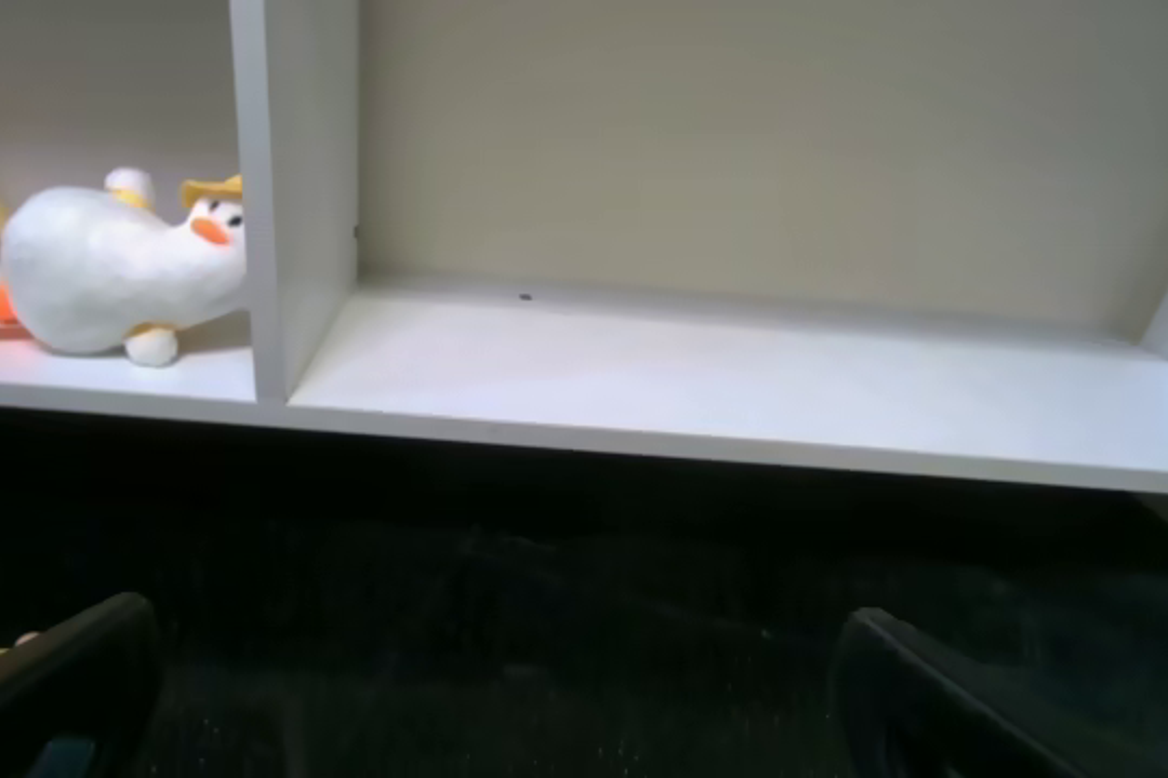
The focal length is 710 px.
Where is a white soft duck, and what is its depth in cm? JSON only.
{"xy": [115, 277], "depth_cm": 34.7}
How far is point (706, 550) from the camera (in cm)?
41.5
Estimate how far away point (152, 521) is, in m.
0.397
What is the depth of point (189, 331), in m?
0.403
